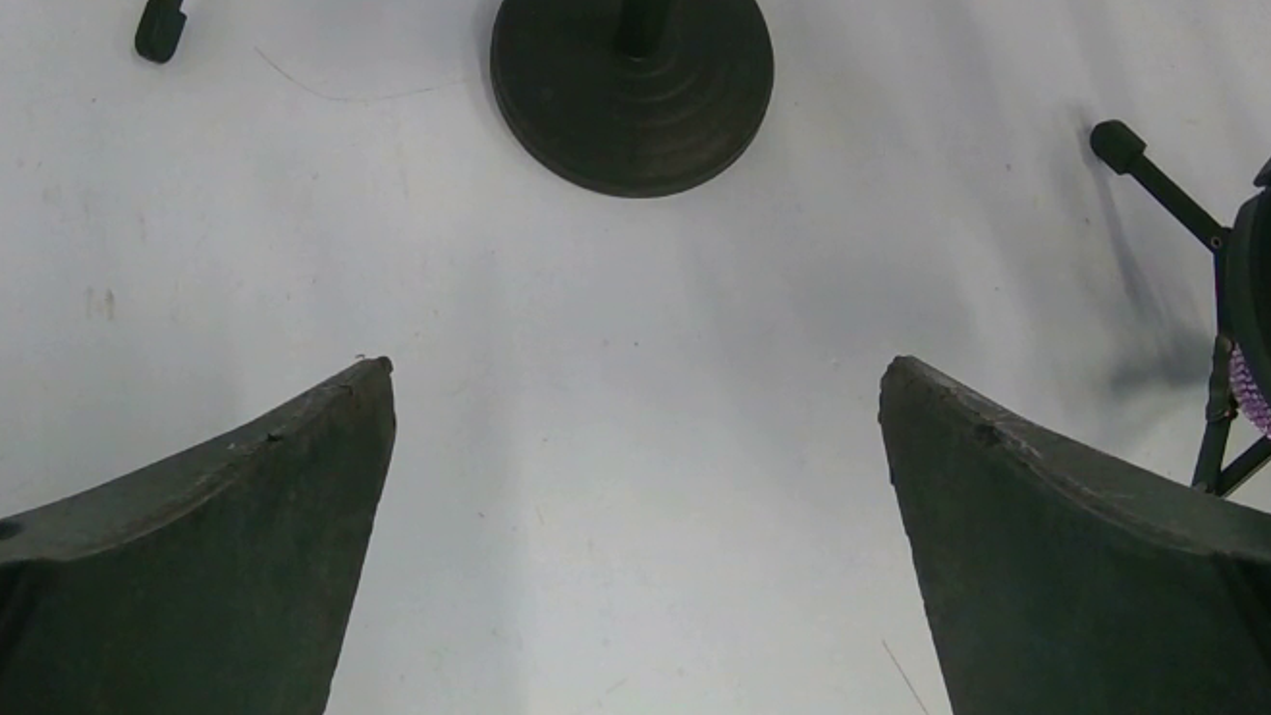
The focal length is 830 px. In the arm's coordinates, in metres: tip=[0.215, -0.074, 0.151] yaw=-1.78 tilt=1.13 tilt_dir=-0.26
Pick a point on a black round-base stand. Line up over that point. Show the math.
Black round-base stand: at (631, 39)
Going straight down, the gripper lands at: (595, 434)
Offset right in the picture ≈ 0.009 m
Offset up in the picture ≈ 0.140 m
Picture right, in the arm's axes = (cos(yaw), sin(yaw)) = (cos(-1.78), sin(-1.78)) = (-0.208, -0.978)
Picture up, in the arm's axes = (-sin(yaw), cos(yaw)) = (0.978, -0.208)
Move = offset right · picture right + offset up · picture up = 0.009 · (-0.208, -0.978) + 0.140 · (0.978, -0.208) = (0.135, -0.038) m
New position = tip + move = (0.215, -0.074) + (0.135, -0.038) = (0.350, -0.112) m
Distance to move = √(0.135² + (-0.038)²) = 0.140 m
Lined up before the move (within 0.02 m)? 0.140 ≥ 0.02, so no
